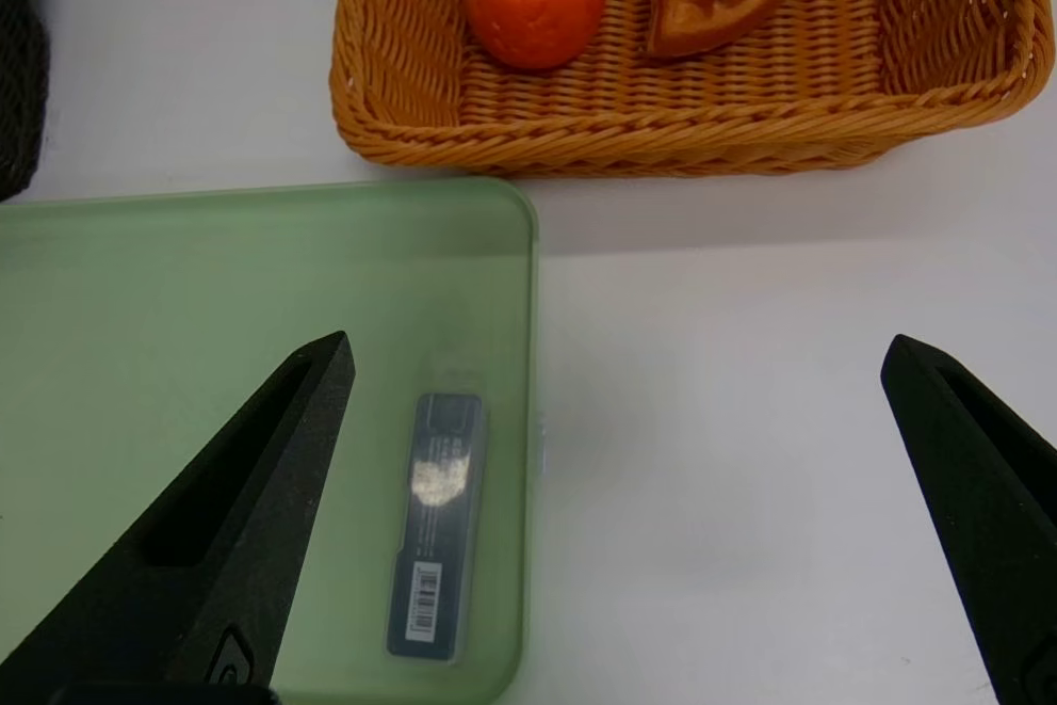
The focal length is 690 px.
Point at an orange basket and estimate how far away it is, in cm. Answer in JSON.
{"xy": [614, 132], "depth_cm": 28.4}
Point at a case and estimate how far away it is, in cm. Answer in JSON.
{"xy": [439, 524], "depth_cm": 32.0}
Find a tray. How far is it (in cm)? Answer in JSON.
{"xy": [134, 351], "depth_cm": 38.0}
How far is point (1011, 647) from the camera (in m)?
0.081
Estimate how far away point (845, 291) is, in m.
0.339
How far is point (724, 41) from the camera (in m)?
0.359
